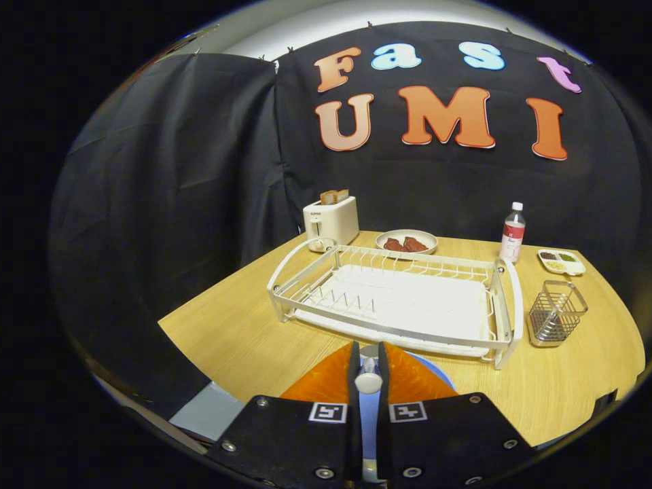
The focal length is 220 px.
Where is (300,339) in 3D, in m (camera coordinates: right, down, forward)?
(-0.048, 0.178, 0.335)

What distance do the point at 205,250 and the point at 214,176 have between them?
358mm

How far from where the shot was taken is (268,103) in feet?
2.891

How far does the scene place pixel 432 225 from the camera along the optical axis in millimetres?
769

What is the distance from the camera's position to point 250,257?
0.999m

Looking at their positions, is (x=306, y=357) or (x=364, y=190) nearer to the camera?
(x=306, y=357)

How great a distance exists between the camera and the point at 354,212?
71.5 cm

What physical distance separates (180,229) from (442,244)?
0.983 m

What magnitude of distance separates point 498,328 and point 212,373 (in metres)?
0.458

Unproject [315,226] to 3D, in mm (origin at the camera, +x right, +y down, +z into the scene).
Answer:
(-31, -58, 630)

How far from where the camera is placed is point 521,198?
535mm

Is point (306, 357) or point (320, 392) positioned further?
point (306, 357)

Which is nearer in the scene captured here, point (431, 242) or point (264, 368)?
point (264, 368)

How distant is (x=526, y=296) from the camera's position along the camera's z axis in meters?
0.297

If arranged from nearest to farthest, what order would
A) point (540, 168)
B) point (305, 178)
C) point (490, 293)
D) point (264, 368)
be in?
point (264, 368) → point (490, 293) → point (540, 168) → point (305, 178)

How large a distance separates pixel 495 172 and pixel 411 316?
25.84 inches

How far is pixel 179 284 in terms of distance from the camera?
78.9 cm

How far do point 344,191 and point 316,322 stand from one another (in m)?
0.501

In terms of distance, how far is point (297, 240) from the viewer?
0.854 meters

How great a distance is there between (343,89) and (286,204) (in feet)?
2.237

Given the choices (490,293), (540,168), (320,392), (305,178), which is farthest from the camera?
(305,178)

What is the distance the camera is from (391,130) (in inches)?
28.41

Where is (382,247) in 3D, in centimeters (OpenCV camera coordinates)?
(16.7, 1.0, 64.3)
